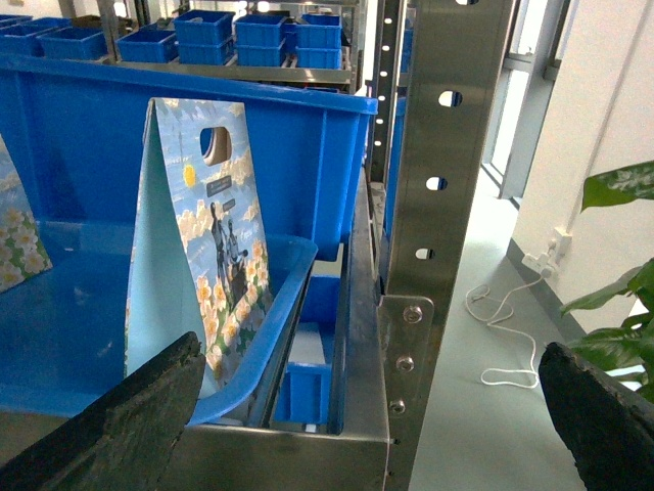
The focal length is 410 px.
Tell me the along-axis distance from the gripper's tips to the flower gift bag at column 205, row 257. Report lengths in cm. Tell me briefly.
Approximately 10.8 centimetres.
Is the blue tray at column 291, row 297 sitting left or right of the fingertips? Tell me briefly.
Going by the photo, left.
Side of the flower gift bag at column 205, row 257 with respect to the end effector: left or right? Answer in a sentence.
For the flower gift bag at column 205, row 257, it's left.
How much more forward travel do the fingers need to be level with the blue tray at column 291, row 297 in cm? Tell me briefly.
15.5 centimetres forward.
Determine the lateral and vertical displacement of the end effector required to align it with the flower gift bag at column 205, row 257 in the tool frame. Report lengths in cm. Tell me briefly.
You'd move 7.9 centimetres left and 3.9 centimetres down.
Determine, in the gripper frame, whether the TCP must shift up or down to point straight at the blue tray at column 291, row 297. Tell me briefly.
Shift down.
